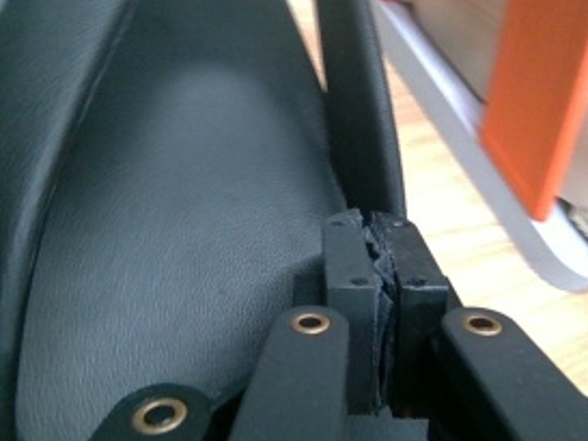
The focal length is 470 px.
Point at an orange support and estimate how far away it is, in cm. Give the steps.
Location: (558, 24)
Opposite edges: (492, 80), (587, 106)
Size in pixels = sqrt((587 - 492)^2 + (106 - 80)^2) = 98 px
Real size ≈ 3.1 cm
Depth = focal length * real size / size in pixels = 470 * 3.1 / 98 = 14.9 cm
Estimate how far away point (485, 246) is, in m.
0.17
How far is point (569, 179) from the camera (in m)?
0.17
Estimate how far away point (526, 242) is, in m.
0.17
